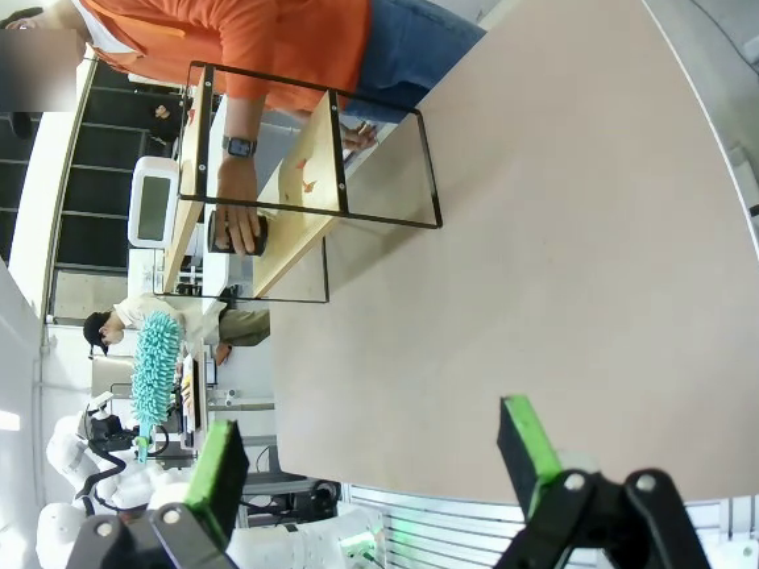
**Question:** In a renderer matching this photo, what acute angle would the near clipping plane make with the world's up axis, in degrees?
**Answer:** 30

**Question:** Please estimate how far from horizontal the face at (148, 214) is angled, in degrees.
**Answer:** 84

